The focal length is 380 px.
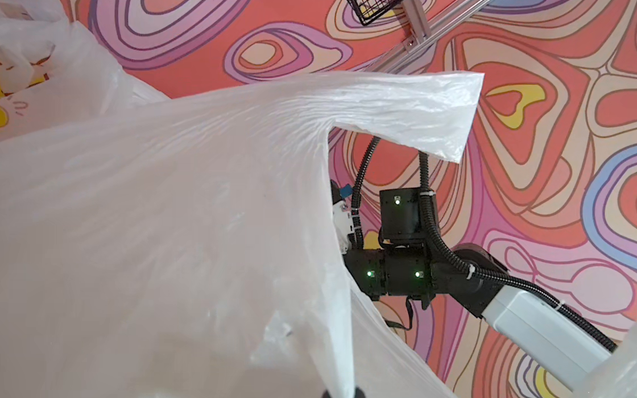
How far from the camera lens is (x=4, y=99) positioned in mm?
253

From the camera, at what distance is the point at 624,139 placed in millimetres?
657

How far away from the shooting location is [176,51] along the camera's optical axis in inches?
23.99

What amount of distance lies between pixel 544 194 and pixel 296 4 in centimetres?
55.8

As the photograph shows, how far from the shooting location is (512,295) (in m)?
0.42

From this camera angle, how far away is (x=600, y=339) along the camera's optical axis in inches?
16.19

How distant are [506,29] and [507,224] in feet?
1.25

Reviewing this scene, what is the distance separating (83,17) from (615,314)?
92.0cm

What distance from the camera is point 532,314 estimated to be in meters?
0.42

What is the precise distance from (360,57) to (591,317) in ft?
2.15

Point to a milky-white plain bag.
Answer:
[56,305]

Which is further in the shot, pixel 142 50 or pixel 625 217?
pixel 625 217

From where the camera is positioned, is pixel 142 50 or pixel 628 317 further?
pixel 628 317

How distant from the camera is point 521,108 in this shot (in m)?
0.74

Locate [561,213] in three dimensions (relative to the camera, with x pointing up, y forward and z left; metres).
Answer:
(-0.025, 0.691, -0.455)

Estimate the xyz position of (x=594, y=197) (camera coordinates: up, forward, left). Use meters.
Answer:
(0.003, 0.670, -0.504)

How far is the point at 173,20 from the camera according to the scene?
56.3cm
